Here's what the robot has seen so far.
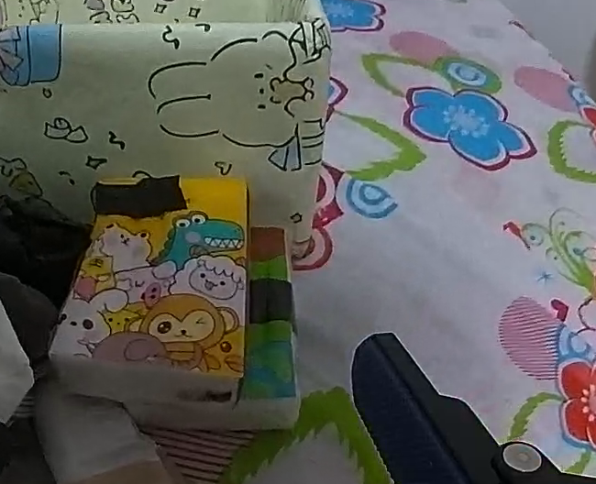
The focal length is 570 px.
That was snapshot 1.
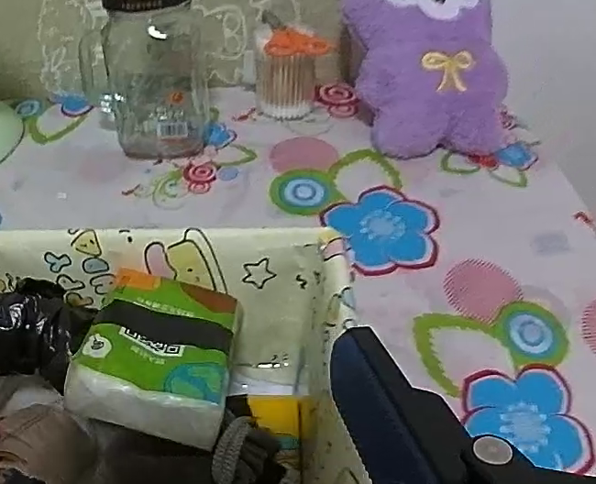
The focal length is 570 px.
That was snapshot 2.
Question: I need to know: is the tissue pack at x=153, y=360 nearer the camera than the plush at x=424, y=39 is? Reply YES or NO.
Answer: YES

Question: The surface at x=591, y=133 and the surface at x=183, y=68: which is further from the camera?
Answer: The surface at x=591, y=133, I'd say.

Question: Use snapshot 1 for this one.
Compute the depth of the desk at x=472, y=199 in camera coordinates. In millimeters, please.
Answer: 266 millimetres.

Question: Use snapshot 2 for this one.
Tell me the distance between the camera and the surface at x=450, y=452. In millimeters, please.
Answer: That's 84 millimetres.

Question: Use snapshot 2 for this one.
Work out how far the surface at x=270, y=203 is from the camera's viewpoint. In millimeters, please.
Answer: Looks like 405 millimetres.

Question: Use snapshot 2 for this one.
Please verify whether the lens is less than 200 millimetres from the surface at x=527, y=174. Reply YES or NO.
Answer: NO

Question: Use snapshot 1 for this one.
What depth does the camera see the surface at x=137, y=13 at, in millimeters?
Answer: Its depth is about 285 millimetres.

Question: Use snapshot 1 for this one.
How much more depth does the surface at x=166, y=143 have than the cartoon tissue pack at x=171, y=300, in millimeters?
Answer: 32 millimetres more distance.

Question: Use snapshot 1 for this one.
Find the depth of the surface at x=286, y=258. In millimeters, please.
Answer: It's 200 millimetres away.

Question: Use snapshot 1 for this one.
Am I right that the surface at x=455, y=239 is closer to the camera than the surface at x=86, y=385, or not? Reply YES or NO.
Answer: NO

